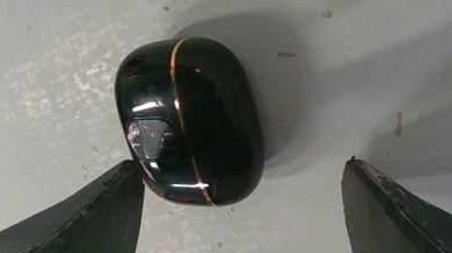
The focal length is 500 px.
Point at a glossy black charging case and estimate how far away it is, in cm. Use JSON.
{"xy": [187, 110], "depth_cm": 14.0}
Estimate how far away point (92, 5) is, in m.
0.17
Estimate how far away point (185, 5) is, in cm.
15.6
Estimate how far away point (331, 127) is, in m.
0.15
